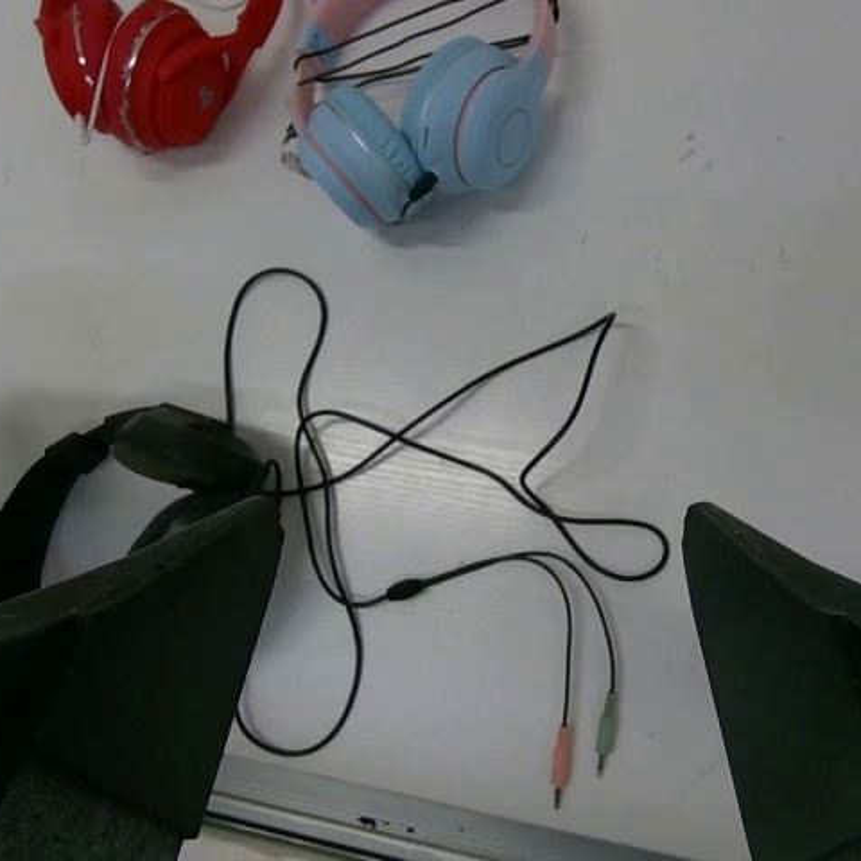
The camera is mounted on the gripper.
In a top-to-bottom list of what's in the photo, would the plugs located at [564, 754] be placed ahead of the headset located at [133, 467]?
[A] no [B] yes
[A]
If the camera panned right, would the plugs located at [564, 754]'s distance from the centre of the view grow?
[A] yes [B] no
[B]
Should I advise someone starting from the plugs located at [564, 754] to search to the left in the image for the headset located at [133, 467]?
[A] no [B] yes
[B]
